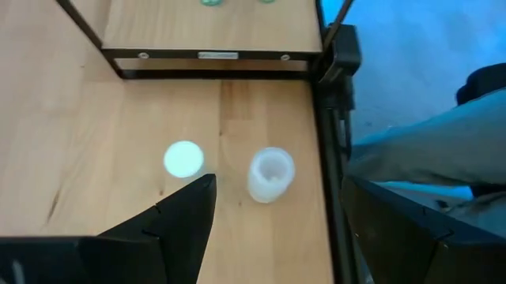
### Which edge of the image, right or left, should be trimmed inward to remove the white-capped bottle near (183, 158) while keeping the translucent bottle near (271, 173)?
left

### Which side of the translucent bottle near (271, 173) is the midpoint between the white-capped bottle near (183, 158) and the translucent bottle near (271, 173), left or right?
left

